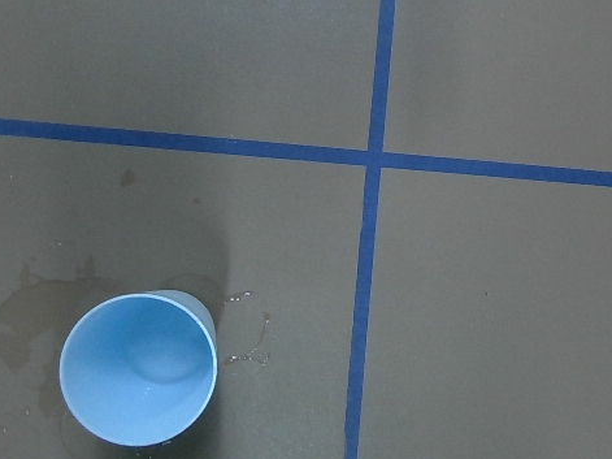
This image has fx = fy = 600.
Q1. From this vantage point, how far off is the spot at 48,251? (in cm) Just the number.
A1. 38.8

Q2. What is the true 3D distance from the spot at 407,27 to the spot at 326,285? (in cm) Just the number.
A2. 17.7

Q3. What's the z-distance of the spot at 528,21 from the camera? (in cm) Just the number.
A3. 39.1

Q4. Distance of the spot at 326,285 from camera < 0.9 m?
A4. Yes.

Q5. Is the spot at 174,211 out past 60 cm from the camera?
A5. No.

